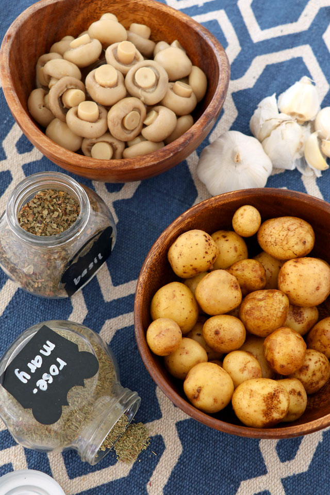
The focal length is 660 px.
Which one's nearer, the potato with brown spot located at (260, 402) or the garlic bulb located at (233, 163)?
That would be the potato with brown spot.

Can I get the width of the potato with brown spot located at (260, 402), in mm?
Somewhere near 36mm.

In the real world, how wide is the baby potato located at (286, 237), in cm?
My estimate is 2.9cm.

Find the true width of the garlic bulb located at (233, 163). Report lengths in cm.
It's about 4.9cm across.

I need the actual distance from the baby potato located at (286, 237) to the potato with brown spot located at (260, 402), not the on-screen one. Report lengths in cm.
roughly 11.4cm

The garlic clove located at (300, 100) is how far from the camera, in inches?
It's roughly 22.0in from the lens.

